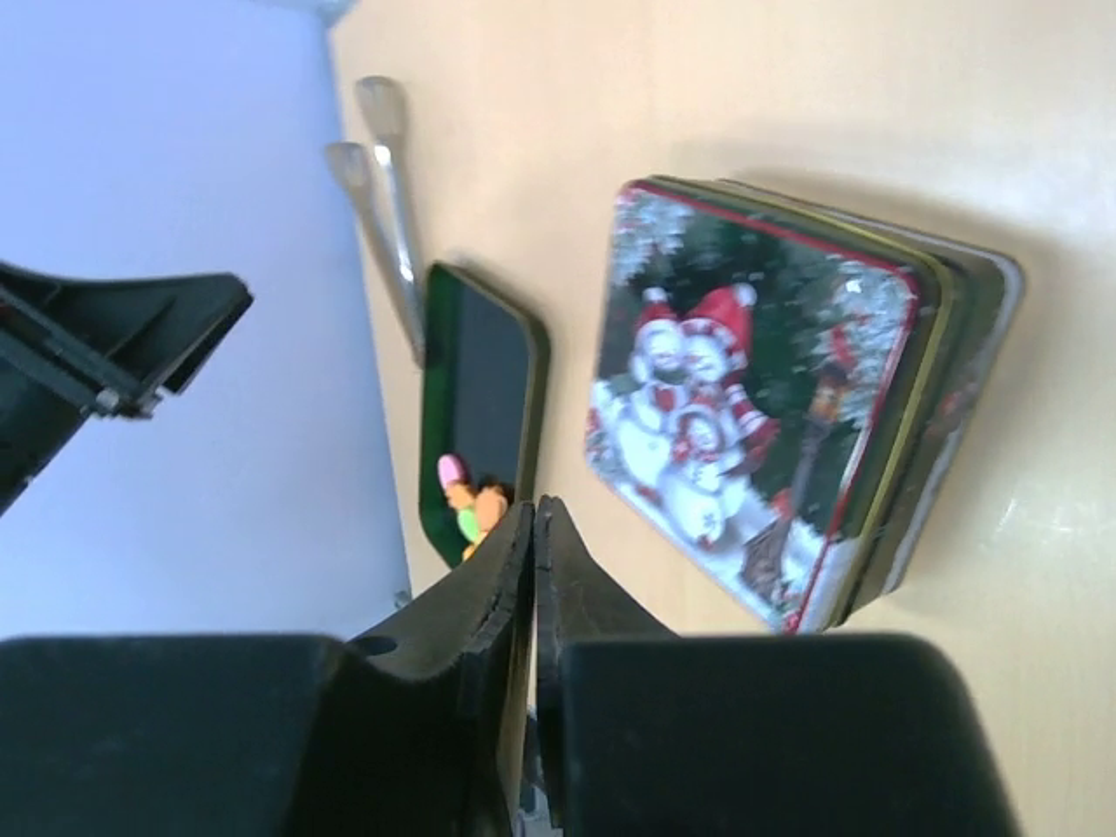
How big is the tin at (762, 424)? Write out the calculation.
True span ≈ 17.2 cm
Opposite edges: (718, 581), (824, 208)
Span in the image = √((824 − 718)² + (581 − 208)²) = 388 px
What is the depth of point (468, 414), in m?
0.65
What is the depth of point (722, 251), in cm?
29.4
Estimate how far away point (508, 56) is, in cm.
49.2
